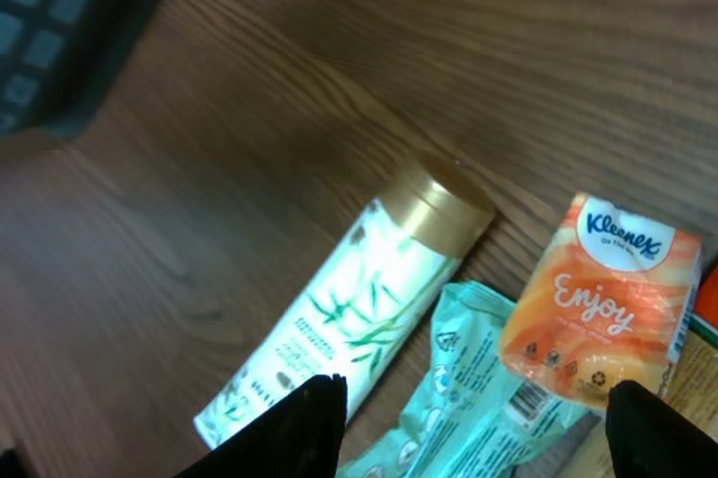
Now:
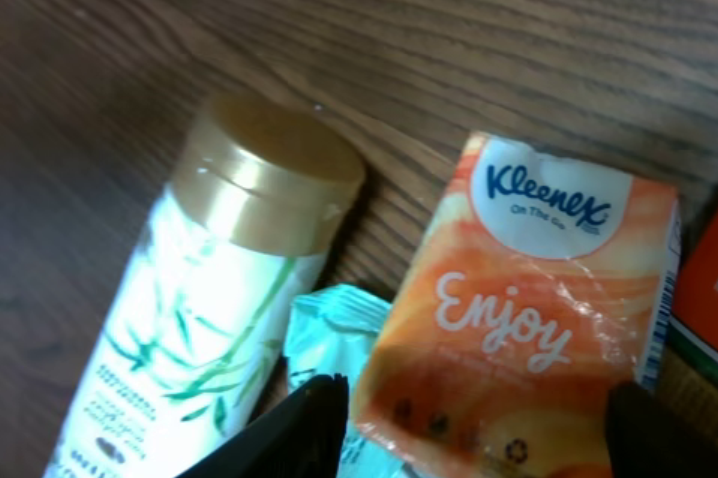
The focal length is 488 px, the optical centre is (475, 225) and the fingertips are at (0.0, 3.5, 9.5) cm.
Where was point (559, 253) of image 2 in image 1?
[629, 268]
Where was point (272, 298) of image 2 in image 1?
[431, 283]
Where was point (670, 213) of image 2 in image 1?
[696, 251]
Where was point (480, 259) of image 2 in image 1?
[581, 268]
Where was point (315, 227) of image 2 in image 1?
[465, 240]
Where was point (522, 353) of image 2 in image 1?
[605, 323]
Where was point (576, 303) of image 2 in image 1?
[638, 297]
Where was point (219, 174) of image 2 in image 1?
[420, 198]
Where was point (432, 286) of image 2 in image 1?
[552, 280]
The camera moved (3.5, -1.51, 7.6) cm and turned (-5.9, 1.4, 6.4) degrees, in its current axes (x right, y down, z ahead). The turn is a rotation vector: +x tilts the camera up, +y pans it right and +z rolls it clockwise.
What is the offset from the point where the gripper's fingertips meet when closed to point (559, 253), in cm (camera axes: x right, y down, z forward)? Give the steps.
Match in image 1: (629, 268)
Lens distortion: small
Corrected for the turn = (629, 268) rotated by (5.9, -1.4, -6.4) degrees = (617, 201)
Shift in x = 617 − 559 = 58 px
Pixels from centre = 617 − 475 = 142 px
Depth = (focal length × move right − pixels from centre × move ahead) ÷ shift = (488 × 3.5 − 142 × 7.6) ÷ 58 = (1708 − 1079.2) ÷ 58 = 628.8 ÷ 58 = 10.8 cm
Right of the camera = (x − centre x) × depth ÷ focal length = (559 − 475) × 10.8 ÷ 488 = 1.9 cm
Down from the camera = (y − centre y) × depth ÷ focal length = (253 − 225) × 10.8 ÷ 488 = 0.6 cm
Offset = (right, down, depth) − fingertips = (1.9, 0.6, 10.8) − (0.0, 3.5, 9.5) = (1.9, -2.9, 1.3) cm
Is that point where the fingertips would close? no
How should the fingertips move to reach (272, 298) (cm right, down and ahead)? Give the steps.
Match in image 1: (431, 283)
Lens distortion: small
Corrected for the turn = (431, 283) rotated by (5.9, -1.4, -6.4) degrees = (423, 238)
Shift in x = 423 − 272 = 151 px
Pixels from centre = 423 − 475 = -52 px
Depth = (focal length × move right − pixels from centre × move ahead) ÷ shift = (488 × 3.5 − (-52) × 7.6) ÷ 151 = (1708 − (-395.2)) ÷ 151 = 2103.2 ÷ 151 = 13.9 cm
Right of the camera = (x − centre x) × depth ÷ focal length = (272 − 475) × 13.9 ÷ 488 = -5.8 cm
Down from the camera = (y − centre y) × depth ÷ focal length = (298 − 225) × 13.9 ÷ 488 = 2.1 cm
Offset = (right, down, depth) − fingertips = (-5.8, 2.1, 13.9) − (0.0, 3.5, 9.5) = (-5.8, -1.4, 4.4) cm
Is that point where the fingertips would close? no
